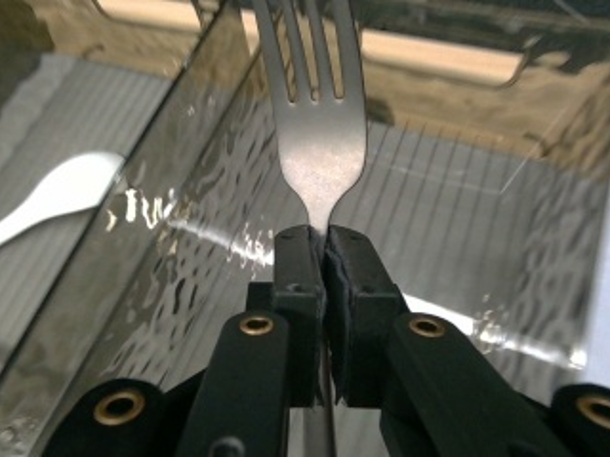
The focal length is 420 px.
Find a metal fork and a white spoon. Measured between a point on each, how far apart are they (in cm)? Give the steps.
Metal fork: at (319, 119), depth ≈ 12.8 cm
White spoon: at (69, 191), depth ≈ 25.4 cm
Gap across the image ≈ 14.1 cm
Depth gap = 25.4 − 12.8 = 12.6 cm
Total distance = √(gap across the image² + depth gap²) = √(14.1² + 12.6²) = 18.9 cm
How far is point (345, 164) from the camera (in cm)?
12.5
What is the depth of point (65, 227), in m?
0.259
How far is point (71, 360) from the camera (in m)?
0.172
